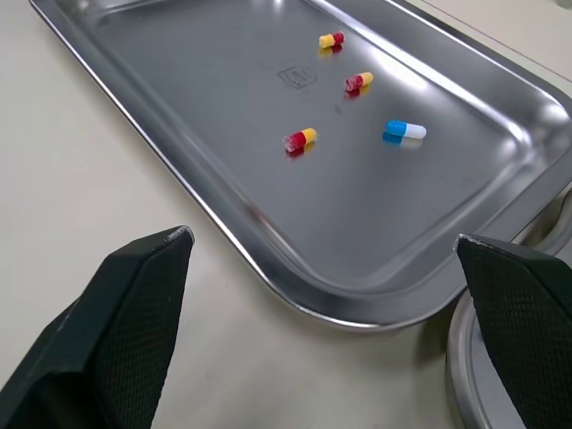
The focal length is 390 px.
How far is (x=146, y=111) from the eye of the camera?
0.185m

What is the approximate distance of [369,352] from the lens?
141 millimetres

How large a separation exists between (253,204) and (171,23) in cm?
16.8

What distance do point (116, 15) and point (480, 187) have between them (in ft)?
0.850

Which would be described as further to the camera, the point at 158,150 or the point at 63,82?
the point at 63,82

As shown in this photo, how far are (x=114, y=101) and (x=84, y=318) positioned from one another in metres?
0.149

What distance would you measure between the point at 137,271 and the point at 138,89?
0.575 ft

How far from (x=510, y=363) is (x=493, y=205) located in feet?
0.410

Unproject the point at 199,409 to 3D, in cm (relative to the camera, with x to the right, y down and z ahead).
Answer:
(-2.8, 6.4, 12.5)

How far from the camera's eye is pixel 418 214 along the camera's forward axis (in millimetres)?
184

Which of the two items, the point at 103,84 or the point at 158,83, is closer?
the point at 103,84

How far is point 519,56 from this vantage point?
28.3cm

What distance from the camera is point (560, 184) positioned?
17.3 cm

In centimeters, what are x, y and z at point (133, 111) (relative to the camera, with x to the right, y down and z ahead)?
(-7.1, -4.8, 18.0)

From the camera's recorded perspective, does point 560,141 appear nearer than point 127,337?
No

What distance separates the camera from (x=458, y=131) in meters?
0.223

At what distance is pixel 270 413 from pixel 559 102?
221 mm

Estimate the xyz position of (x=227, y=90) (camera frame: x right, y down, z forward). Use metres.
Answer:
(-0.034, -0.073, 0.227)

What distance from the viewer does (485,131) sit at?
0.225m

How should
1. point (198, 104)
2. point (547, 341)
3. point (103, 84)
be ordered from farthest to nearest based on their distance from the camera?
point (198, 104) → point (103, 84) → point (547, 341)

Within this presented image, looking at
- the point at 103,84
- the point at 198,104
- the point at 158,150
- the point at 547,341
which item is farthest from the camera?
the point at 198,104

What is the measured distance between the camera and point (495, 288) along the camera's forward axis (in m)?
0.082

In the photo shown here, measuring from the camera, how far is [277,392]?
0.131 meters
